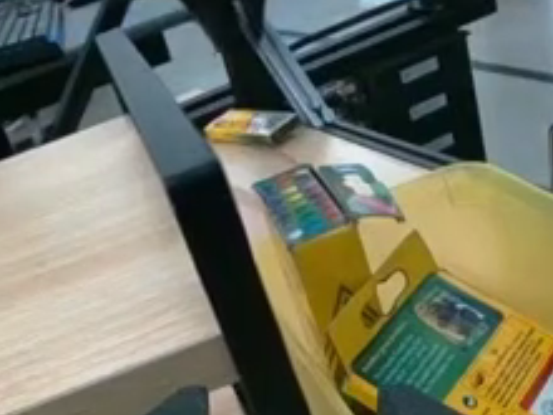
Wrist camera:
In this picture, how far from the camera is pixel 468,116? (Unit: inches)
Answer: 35.6
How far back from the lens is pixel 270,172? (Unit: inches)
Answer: 25.0
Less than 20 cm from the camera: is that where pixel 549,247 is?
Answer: no
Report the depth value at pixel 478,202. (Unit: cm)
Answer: 37.9
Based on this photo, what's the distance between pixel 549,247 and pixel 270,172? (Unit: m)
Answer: 0.322
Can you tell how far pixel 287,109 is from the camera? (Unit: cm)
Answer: 76.5
